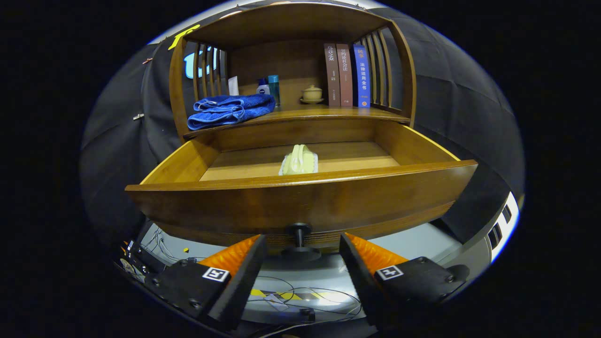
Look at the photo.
the saucer at (312, 101) depth value ... 18 inches
extra camera distance the countertop stand small bottles at (272, 87) compared to the wooden drawer at (300, 202) ... 12 inches
farther one between the point at (323, 138) and the folded blue towel at (230, 110) ... the point at (323, 138)
direct distance the countertop stand small bottles at (272, 87)–the saucer at (312, 101) ... 6 inches
